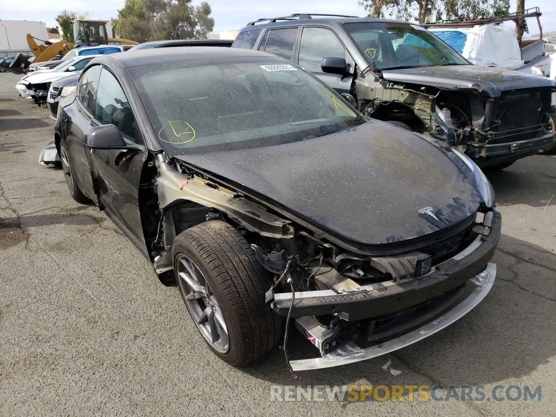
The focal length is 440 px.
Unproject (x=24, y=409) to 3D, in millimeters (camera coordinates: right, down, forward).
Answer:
(-1342, 1066, 2328)

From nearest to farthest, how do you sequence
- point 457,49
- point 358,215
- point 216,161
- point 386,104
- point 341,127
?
point 358,215 < point 216,161 < point 341,127 < point 386,104 < point 457,49

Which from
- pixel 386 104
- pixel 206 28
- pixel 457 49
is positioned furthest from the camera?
pixel 206 28

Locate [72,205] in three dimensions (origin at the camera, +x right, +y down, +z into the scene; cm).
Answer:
(-246, -4, 525)

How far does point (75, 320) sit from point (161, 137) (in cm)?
141

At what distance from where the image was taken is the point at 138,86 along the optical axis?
126 inches

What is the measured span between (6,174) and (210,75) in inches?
195

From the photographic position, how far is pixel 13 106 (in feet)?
51.1

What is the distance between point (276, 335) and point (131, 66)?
2.35 m

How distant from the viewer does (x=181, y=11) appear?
2453 inches

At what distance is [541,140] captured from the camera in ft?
16.7

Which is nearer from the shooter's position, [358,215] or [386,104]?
[358,215]

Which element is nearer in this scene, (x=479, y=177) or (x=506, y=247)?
(x=479, y=177)

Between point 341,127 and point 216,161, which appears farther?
point 341,127

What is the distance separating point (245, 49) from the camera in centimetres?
410

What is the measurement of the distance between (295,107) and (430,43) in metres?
3.63

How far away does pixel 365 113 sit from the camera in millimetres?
5445

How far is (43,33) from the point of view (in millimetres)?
77000

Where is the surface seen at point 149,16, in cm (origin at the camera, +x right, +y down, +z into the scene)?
(-1839, -2754, 6288)

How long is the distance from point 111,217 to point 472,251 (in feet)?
9.84

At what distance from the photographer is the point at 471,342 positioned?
270 cm

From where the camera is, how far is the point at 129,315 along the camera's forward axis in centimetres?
310

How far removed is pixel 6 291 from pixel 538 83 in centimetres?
573
